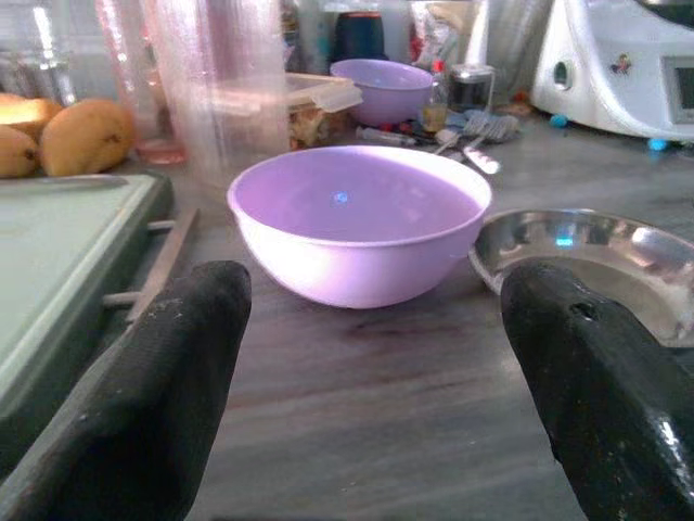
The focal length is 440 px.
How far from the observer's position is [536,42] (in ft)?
2.181

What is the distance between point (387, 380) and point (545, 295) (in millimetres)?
123

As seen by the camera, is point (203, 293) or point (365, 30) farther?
point (365, 30)

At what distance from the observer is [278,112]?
1.177 feet

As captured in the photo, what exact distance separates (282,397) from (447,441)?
0.069m

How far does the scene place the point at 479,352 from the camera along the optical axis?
0.209 meters

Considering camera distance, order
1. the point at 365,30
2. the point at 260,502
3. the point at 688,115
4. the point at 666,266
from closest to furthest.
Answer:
1. the point at 260,502
2. the point at 666,266
3. the point at 688,115
4. the point at 365,30

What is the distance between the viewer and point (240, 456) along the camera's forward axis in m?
0.162

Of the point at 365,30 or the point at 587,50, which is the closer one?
the point at 587,50

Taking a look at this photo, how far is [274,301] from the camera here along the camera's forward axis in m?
0.242

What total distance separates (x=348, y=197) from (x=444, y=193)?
61mm

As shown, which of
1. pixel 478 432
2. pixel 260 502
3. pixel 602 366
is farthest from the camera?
pixel 478 432

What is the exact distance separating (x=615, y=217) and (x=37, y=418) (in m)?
0.321

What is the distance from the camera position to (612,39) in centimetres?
48.9

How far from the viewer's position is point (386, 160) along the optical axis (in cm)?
28.9

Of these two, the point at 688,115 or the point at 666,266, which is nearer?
the point at 666,266

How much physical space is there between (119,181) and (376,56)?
0.436 m

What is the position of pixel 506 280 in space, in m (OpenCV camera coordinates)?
(0.036, 0.005, 0.100)

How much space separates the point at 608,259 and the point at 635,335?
219mm

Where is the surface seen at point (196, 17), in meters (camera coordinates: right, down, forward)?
(-0.102, -0.161, 0.293)

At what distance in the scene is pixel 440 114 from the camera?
0.522 metres

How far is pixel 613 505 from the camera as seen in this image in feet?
0.203

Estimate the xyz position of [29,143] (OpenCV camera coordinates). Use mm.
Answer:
(-276, -98, 377)
